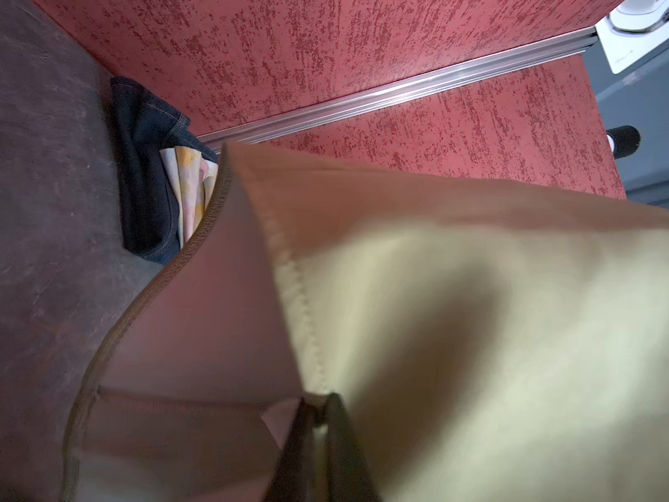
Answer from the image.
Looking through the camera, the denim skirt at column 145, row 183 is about 33.1 cm away.
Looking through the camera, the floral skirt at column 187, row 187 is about 36.5 cm away.
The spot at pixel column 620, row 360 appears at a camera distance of 10.1 cm.
